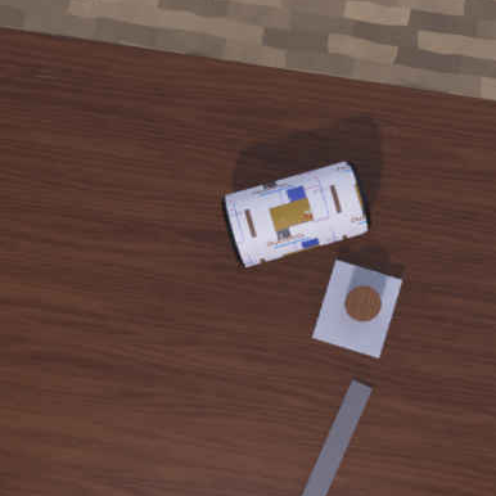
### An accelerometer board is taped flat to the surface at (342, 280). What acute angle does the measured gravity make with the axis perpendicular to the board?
~0°.

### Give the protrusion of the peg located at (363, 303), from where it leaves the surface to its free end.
~25 millimetres.

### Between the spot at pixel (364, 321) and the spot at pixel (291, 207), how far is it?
~127 millimetres.

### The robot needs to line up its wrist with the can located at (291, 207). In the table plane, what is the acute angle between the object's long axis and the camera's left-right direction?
~16°.

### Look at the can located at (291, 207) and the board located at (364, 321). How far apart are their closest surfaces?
~18 millimetres.

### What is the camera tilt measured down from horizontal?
~82°.

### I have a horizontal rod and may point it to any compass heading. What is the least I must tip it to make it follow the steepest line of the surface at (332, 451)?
~0°.

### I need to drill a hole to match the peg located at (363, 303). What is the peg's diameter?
~32 millimetres.

